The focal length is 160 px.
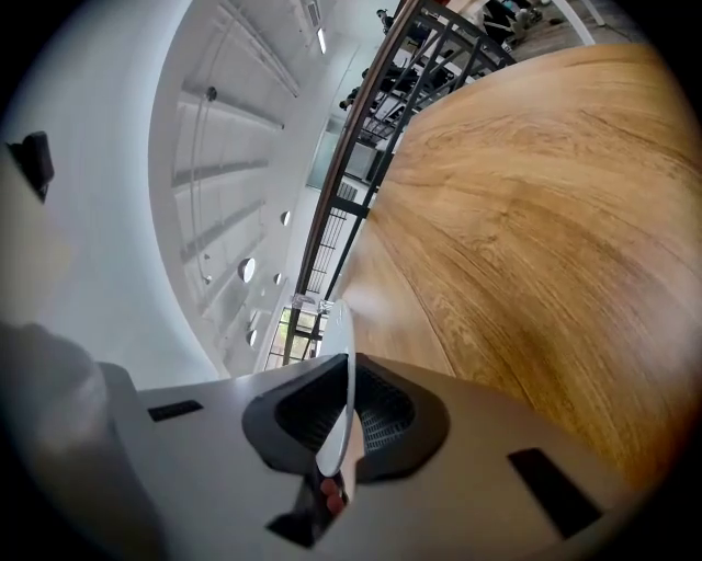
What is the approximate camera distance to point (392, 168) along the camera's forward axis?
560 mm

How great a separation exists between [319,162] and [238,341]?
5.92 meters

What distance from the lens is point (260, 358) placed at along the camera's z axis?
15.370 ft

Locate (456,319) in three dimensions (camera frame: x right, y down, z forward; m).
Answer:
(0.124, 0.053, 0.173)

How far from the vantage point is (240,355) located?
3949 mm

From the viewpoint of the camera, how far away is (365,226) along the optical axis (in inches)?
27.97

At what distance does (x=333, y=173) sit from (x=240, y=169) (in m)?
4.06

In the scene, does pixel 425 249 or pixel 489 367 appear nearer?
pixel 489 367

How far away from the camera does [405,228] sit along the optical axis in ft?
1.18

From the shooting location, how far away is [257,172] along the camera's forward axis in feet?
12.28

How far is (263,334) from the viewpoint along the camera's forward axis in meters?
5.13

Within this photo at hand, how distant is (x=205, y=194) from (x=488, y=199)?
12.721 ft

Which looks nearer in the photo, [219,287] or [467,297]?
[467,297]

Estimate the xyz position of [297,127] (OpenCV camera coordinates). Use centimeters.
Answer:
(-144.9, -398.4, 348.5)

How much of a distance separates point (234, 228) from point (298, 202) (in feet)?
7.40

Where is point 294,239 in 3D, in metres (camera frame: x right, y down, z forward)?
(-2.060, -1.286, 5.751)

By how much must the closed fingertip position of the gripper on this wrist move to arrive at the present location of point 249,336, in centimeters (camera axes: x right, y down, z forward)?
(-302.9, 180.1, 421.3)

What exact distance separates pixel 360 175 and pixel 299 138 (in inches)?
81.19

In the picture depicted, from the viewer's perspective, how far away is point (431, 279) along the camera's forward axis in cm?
23.6

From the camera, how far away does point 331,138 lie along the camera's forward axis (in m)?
4.23

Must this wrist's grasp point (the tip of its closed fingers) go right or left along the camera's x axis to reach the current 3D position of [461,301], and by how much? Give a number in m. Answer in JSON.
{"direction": "right", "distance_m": 0.137}

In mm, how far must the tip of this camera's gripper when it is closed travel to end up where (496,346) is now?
142

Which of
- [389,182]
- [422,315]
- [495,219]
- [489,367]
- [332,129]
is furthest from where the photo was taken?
[332,129]

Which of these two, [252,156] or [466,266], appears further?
[252,156]

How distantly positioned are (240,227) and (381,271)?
4.68 m

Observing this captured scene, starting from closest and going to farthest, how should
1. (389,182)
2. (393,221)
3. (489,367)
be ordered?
(489,367), (393,221), (389,182)

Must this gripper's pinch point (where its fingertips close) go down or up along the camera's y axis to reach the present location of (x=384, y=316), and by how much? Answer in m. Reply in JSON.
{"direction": "down", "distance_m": 0.035}
